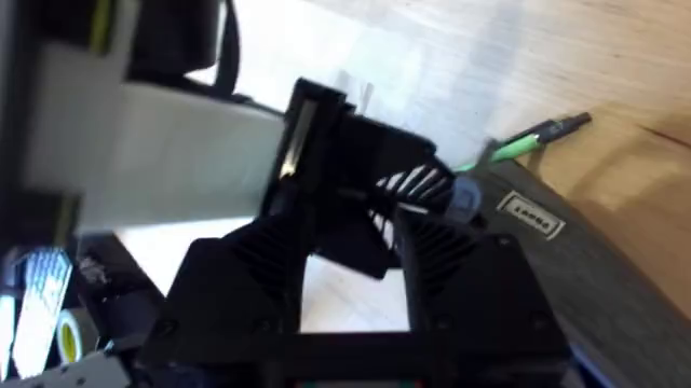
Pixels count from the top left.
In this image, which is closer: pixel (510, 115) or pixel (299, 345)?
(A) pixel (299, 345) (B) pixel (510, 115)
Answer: A
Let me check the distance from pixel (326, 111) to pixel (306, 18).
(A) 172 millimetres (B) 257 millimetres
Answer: B
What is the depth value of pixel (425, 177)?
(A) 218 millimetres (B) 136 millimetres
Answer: A
